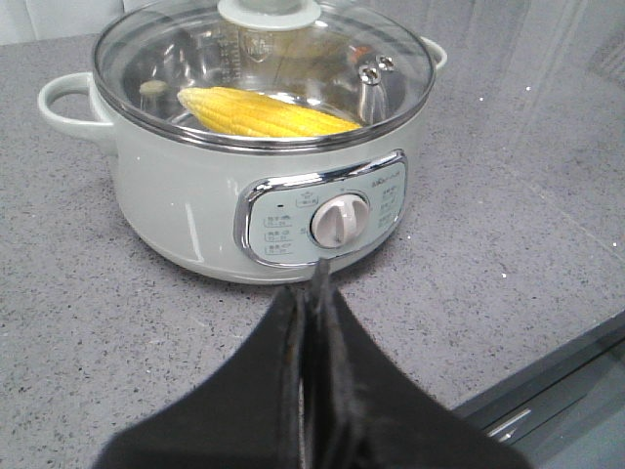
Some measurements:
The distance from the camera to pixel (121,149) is twelve inches.
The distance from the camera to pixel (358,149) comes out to eleven inches.
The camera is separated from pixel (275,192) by eleven inches.
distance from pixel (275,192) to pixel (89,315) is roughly seven inches
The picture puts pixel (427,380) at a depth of twelve inches.
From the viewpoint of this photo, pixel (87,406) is eleven inches away.
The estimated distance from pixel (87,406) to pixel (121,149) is six inches.
